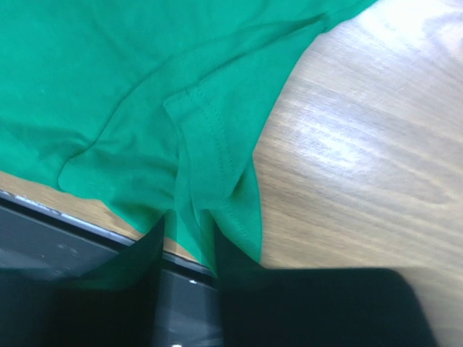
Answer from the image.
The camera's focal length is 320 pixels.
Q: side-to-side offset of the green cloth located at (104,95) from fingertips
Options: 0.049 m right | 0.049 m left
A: 0.049 m left
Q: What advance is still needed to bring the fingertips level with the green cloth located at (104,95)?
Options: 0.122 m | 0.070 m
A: 0.070 m
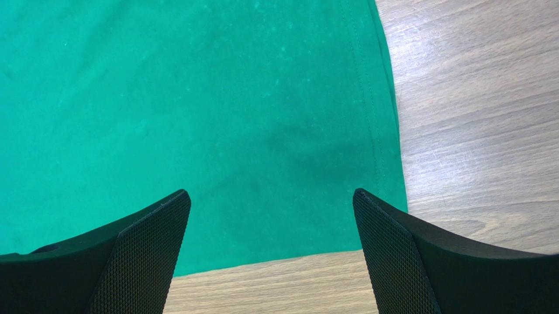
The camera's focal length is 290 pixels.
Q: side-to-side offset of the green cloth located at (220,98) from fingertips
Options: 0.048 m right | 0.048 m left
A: 0.048 m left
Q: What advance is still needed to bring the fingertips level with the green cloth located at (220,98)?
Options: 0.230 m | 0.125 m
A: 0.125 m
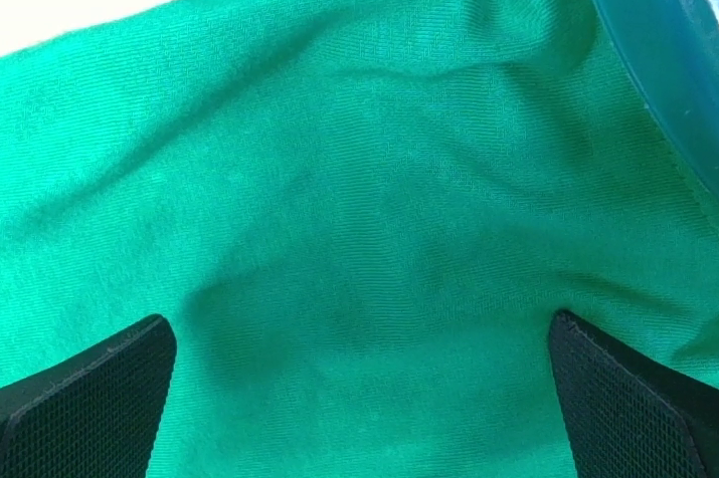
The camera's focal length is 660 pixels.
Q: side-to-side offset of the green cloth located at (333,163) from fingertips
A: 0.006 m left
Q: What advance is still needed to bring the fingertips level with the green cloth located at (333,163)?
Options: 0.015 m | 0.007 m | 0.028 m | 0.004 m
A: 0.028 m
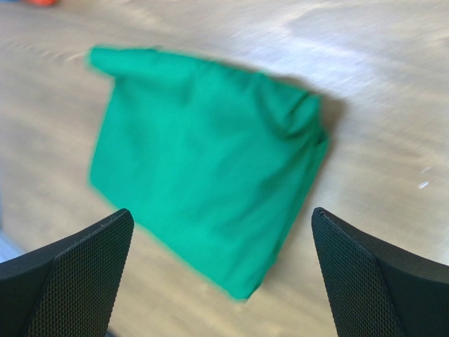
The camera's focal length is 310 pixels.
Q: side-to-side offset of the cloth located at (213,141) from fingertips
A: 0.010 m left
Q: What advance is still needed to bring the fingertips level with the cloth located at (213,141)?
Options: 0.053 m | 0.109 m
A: 0.109 m
